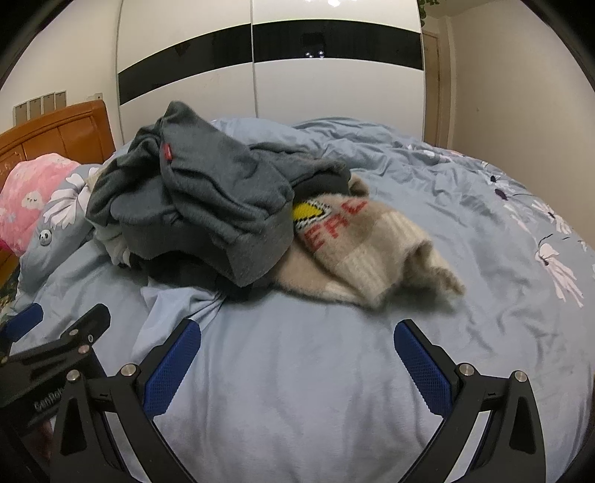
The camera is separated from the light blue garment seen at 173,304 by 0.19 metres.
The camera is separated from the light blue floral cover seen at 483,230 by 0.26 metres.
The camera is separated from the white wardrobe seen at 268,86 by 1.05 metres.
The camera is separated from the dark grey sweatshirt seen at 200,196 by 0.18 metres.
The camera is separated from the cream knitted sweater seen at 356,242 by 0.20 metres.
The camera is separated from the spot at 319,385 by 0.15 metres.
